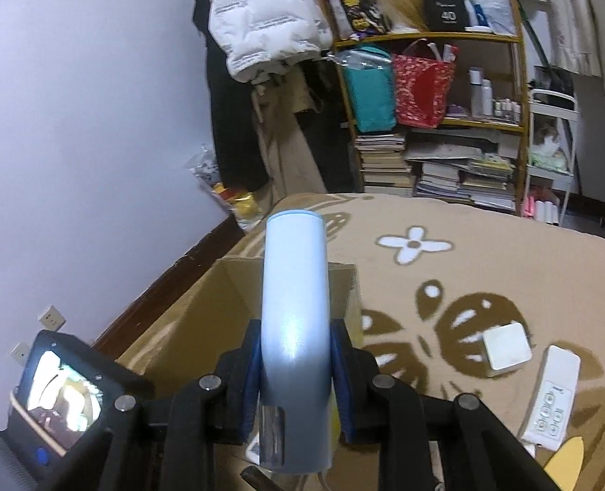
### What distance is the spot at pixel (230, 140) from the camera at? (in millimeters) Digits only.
1008

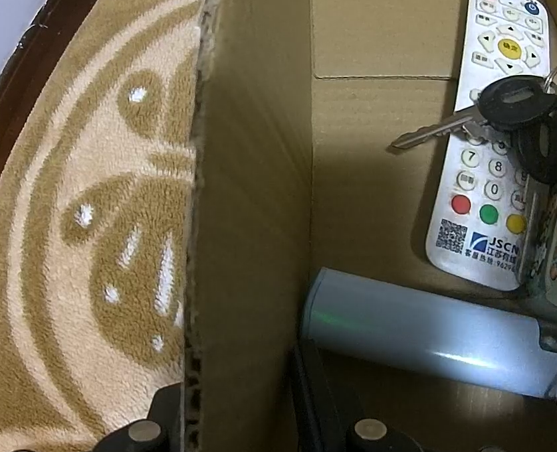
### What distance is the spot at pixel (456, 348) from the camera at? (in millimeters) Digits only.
118

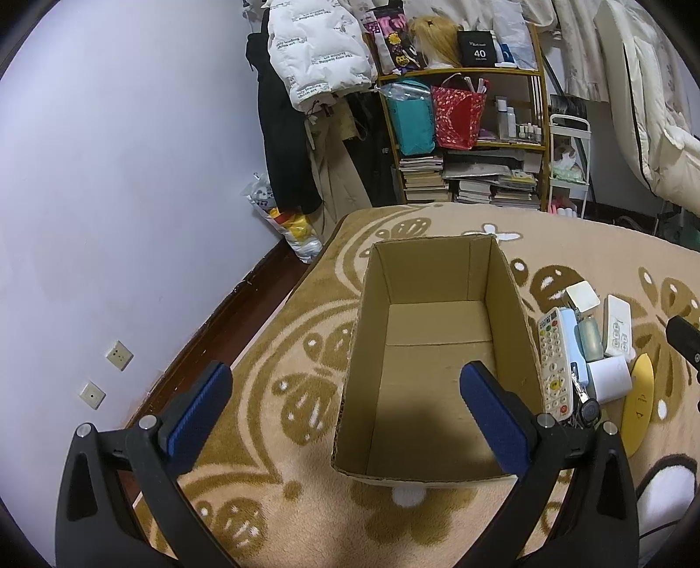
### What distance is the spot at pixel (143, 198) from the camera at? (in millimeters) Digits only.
737

